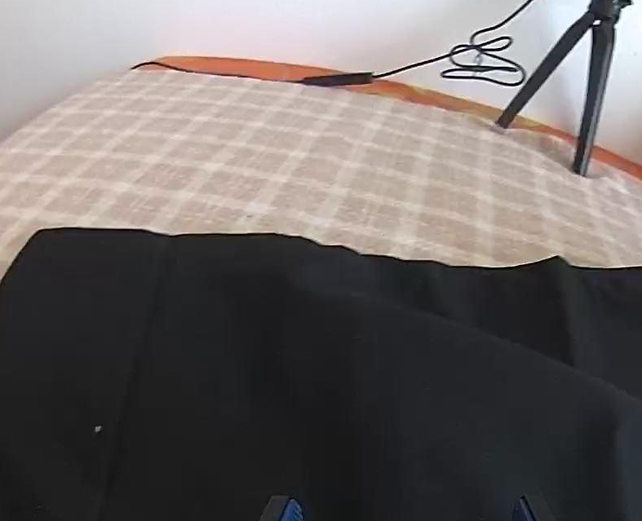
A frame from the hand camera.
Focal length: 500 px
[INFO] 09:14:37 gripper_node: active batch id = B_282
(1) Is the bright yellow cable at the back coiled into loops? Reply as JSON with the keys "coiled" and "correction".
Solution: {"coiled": true, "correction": "The cable is black, not bright yellow."}
(2) What's the distance from my viewpoint to point <317, 32>, in cm? Format: JSON
Solution: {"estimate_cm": 54.7}
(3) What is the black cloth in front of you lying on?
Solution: The black cloth is lying on a checked fabric cover.
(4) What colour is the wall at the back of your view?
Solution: The wall is white.
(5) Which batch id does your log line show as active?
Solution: The active batch id in the log is B_282.
